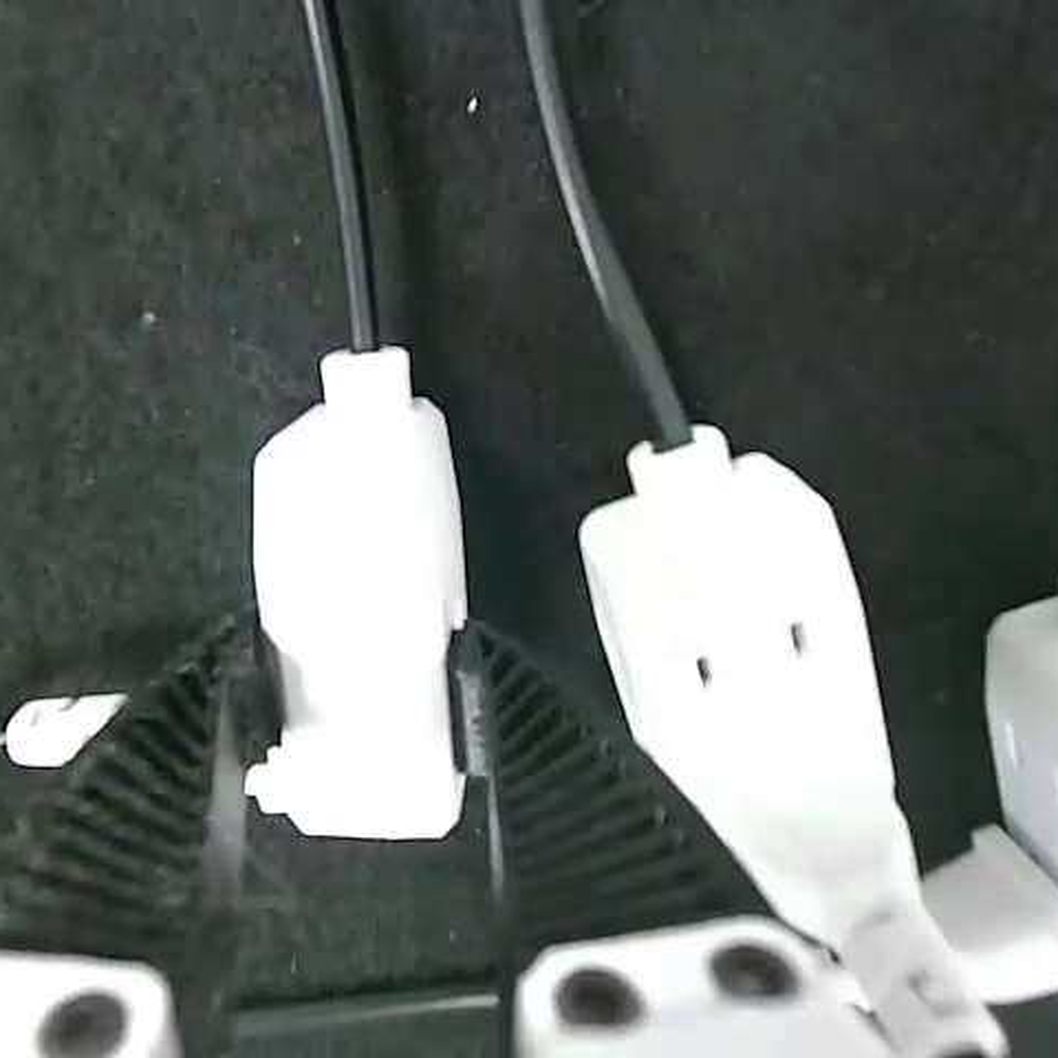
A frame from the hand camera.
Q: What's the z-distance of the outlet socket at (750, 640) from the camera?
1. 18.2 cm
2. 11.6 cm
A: 2. 11.6 cm
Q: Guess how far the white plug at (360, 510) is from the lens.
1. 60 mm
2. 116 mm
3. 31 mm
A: 2. 116 mm
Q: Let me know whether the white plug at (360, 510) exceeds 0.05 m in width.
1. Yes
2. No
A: 2. No
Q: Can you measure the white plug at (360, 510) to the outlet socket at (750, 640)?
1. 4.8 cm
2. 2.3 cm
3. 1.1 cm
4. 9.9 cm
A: 1. 4.8 cm
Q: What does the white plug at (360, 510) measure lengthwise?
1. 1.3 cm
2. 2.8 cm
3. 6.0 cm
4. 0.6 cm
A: 3. 6.0 cm
